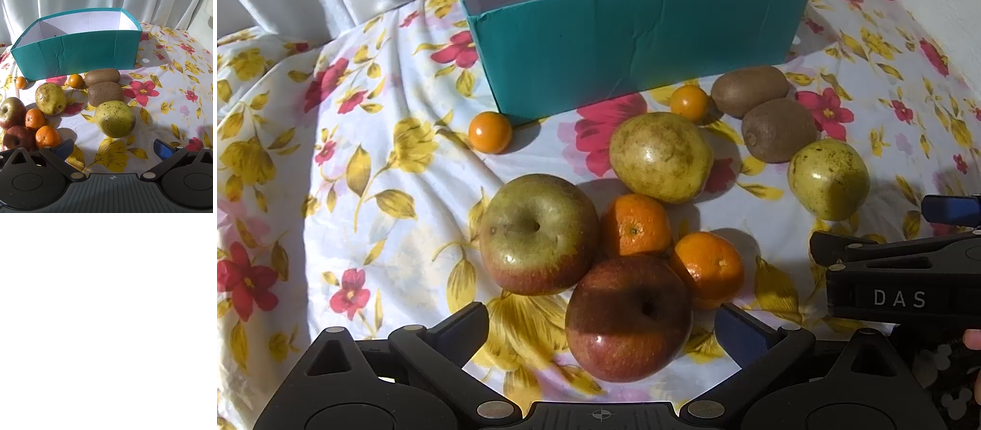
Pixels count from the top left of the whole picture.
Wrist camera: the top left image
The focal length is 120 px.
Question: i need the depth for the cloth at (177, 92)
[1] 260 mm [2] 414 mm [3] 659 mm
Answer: [1] 260 mm

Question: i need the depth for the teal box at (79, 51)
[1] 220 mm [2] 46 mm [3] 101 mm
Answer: [1] 220 mm

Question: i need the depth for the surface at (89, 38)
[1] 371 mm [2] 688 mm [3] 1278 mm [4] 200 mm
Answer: [4] 200 mm

